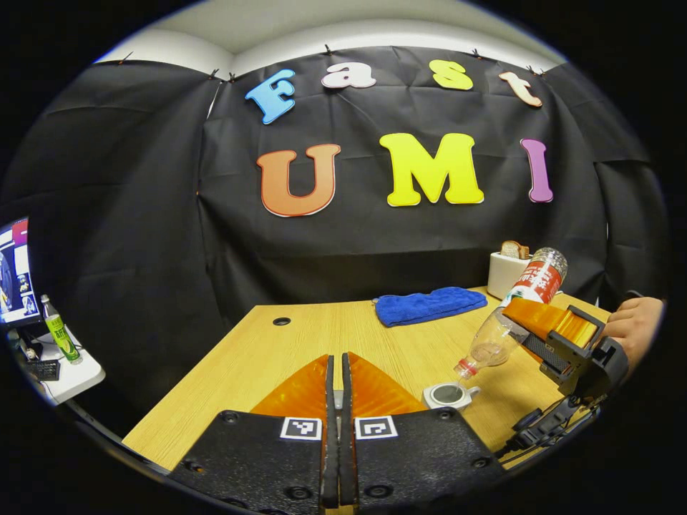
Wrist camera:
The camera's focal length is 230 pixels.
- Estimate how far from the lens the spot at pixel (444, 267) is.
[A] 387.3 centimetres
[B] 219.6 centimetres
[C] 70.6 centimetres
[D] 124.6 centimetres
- C
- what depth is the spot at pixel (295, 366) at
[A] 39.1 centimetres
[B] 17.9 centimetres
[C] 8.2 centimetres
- A
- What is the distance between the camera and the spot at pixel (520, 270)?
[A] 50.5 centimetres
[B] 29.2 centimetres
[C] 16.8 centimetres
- A
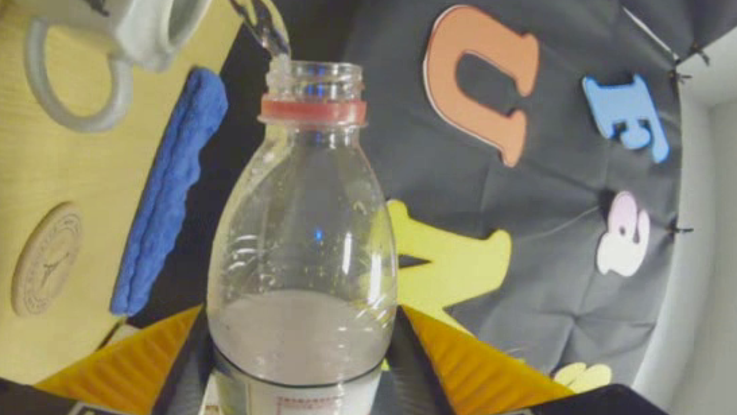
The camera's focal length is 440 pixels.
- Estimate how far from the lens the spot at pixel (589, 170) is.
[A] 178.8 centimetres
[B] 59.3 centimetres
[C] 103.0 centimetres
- C
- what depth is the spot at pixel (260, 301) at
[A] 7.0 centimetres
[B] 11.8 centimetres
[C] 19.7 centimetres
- B
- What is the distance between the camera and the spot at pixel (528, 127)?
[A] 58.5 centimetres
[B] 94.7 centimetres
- B
